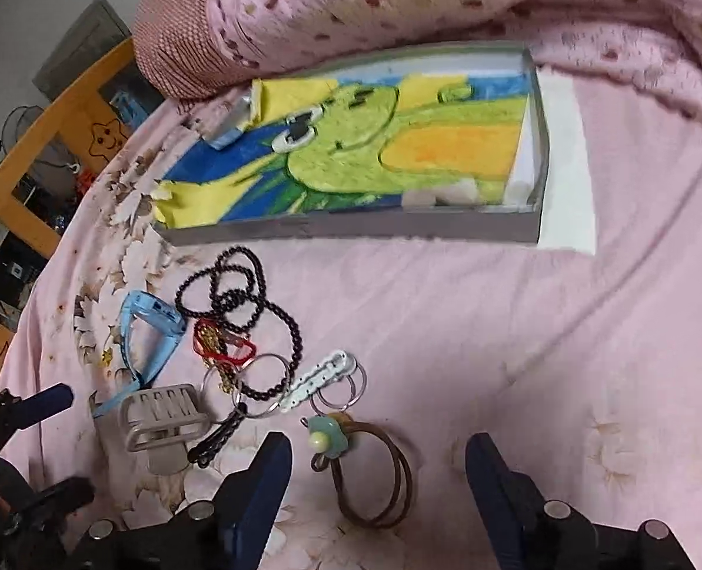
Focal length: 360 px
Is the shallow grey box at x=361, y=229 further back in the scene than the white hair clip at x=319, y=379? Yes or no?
Yes.
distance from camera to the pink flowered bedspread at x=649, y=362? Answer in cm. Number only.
13.4
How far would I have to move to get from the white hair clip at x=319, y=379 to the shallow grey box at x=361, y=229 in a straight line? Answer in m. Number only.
0.103
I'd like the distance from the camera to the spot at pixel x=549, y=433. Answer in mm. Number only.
141
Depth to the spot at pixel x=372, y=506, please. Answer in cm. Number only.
15.5
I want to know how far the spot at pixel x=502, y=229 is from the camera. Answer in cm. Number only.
20.1
